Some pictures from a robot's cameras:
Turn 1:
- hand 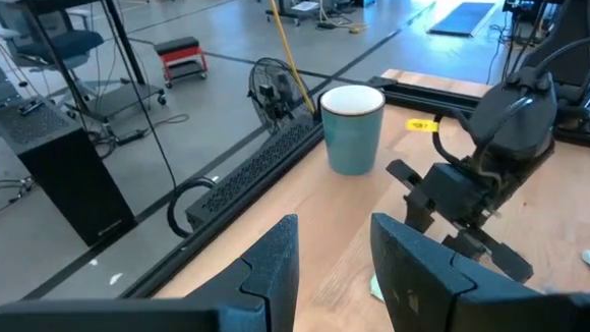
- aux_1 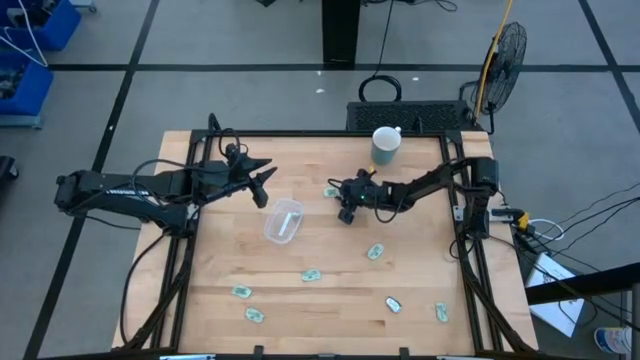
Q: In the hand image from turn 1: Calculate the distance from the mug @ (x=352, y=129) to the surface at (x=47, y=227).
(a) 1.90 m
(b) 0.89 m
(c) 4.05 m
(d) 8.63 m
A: a
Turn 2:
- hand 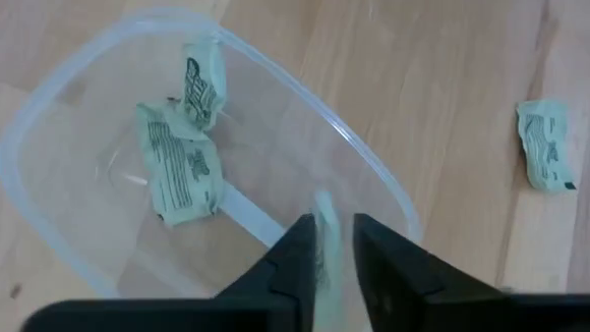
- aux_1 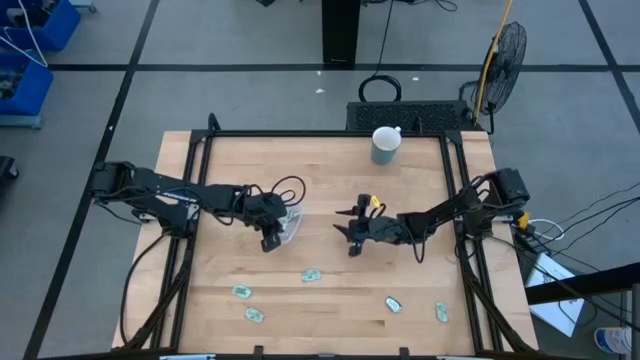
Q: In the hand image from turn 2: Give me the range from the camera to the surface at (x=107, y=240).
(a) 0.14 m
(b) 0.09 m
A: a
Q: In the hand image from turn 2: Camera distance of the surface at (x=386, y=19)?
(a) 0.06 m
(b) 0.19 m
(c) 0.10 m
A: b
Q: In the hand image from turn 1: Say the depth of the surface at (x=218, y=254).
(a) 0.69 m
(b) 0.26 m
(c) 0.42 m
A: c
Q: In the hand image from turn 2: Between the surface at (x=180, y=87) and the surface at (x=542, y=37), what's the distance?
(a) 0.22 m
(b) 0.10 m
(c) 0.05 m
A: a
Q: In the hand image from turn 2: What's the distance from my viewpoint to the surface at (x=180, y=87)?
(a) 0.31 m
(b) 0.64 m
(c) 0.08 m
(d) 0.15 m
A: d
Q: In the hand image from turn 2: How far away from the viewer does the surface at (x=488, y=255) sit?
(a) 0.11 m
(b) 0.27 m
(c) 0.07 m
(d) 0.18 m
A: d
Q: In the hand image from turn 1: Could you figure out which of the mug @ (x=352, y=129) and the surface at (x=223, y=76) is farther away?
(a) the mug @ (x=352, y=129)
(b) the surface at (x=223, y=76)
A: b
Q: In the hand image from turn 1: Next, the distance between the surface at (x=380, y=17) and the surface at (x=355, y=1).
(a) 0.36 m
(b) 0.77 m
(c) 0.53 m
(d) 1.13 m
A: b
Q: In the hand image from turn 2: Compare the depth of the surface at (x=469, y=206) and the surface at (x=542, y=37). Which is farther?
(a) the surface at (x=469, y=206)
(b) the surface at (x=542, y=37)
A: b
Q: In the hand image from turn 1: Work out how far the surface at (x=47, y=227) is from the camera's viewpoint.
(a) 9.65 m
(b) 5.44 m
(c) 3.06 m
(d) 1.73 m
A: d
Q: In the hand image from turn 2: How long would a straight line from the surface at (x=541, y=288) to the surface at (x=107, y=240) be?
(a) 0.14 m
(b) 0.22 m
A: b
